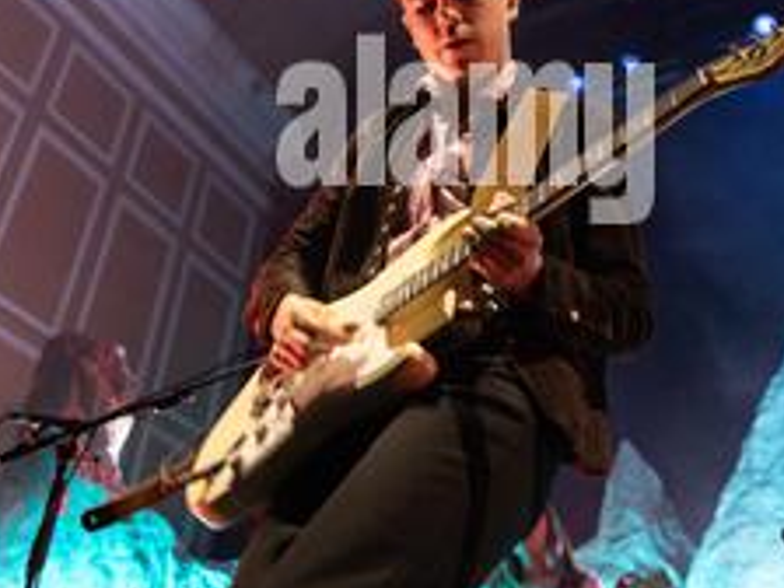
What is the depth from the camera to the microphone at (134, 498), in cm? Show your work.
Opposite edges: (81, 526), (187, 475)
True size across the line of sight ≈ 21.4 cm
Size in the image = sqrt((187 - 81)^2 + (526 - 475)^2) = 118 px
Focal length ≈ 1020 px
Depth = focal length * true size / size in the image = 1020 * 21.4 / 118 = 185.0 cm
